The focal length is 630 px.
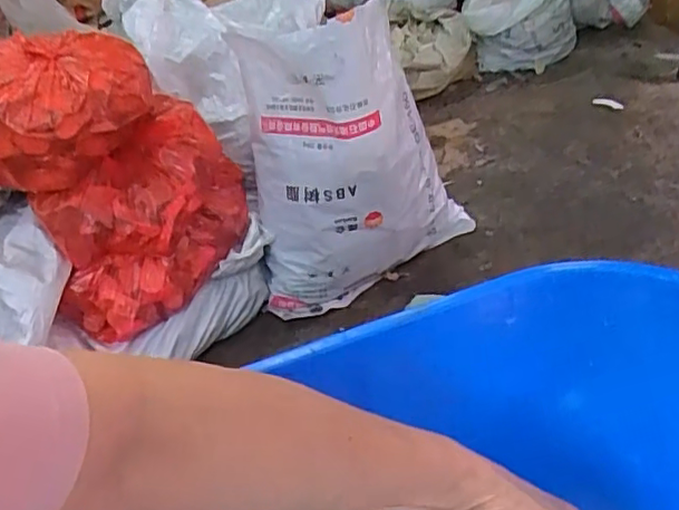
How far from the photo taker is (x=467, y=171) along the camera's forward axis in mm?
1714

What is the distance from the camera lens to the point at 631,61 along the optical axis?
2.208 metres

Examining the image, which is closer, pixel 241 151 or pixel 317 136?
pixel 317 136

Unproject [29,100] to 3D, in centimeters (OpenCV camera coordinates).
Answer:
(-46.9, -23.3, 94.6)

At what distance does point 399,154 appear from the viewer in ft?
3.924

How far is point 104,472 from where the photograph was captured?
241 millimetres

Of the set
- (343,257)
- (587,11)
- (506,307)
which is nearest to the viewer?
(506,307)

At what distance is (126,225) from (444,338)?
0.734 meters

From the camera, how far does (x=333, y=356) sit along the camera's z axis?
397mm

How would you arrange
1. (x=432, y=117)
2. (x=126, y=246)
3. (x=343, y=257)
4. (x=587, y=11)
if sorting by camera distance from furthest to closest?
(x=587, y=11), (x=432, y=117), (x=343, y=257), (x=126, y=246)

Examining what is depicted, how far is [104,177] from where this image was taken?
3.482 ft

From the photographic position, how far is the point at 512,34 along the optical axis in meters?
2.059

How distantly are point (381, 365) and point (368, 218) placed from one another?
0.805 m

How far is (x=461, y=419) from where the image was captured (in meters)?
0.443

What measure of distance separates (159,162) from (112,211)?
126 millimetres

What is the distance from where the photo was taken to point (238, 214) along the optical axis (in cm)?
120.2

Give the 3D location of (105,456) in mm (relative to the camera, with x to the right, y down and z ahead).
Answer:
(-88, 76, 239)

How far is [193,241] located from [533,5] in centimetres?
156.1

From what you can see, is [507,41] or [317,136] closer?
[317,136]

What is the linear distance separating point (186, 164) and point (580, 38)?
1.775 meters

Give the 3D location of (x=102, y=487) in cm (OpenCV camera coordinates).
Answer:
(-9.1, 8.9, 24.3)

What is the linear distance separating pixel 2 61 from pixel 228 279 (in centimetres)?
52.8

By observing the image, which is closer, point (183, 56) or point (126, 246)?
point (126, 246)
